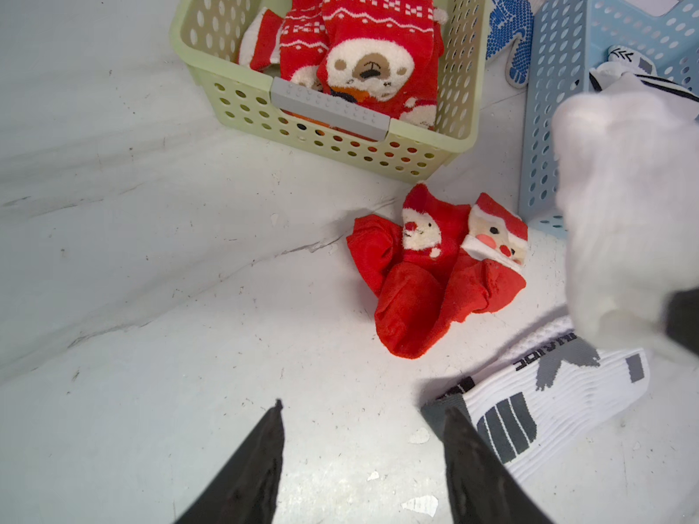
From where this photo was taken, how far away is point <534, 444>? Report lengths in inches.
9.5 inches
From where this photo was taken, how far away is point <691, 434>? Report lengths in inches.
11.2 inches
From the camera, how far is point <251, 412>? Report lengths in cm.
22.6 centimeters
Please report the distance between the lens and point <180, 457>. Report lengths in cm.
21.4 centimeters
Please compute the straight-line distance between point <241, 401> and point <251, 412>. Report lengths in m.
0.011 meters
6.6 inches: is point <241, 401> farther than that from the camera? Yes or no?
Yes
